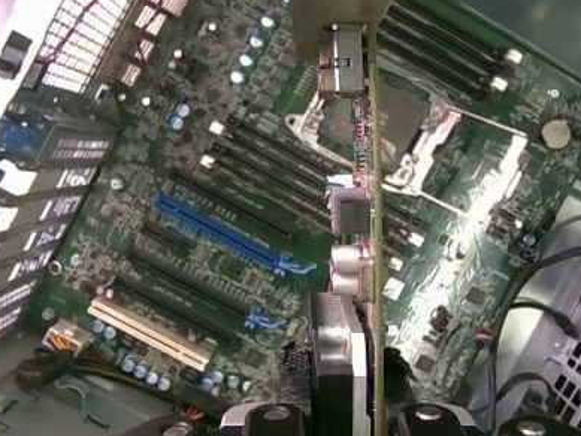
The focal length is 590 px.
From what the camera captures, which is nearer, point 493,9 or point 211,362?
point 493,9

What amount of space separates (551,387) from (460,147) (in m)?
0.184

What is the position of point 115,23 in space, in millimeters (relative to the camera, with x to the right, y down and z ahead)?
(-101, -113, 339)

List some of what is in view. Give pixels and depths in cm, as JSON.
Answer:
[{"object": "motherboard", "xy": [212, 200], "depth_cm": 38.7}]

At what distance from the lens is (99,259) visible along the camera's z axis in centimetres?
40.1

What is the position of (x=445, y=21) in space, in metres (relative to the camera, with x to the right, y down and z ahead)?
(0.102, -0.129, 0.377)

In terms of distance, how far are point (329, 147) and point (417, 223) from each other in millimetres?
77

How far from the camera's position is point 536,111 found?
0.387 m

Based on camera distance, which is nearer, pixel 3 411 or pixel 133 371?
pixel 3 411

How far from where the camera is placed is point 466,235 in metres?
0.395

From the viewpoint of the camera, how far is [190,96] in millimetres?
387

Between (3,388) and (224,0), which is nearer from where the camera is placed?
(3,388)

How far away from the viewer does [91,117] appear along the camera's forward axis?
14.27 inches

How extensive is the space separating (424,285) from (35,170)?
0.251 metres

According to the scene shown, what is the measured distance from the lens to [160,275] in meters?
0.400

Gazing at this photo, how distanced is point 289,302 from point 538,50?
235mm

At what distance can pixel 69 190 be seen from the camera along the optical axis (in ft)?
1.181

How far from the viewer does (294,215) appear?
393 mm
